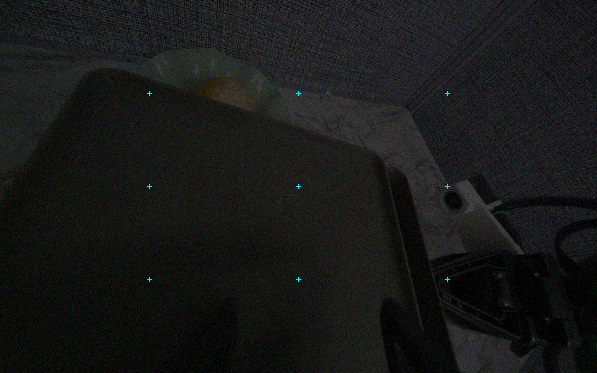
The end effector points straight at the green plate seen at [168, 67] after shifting 20.3cm to the left and 9.9cm up.
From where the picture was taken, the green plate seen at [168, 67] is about 31.3cm away.
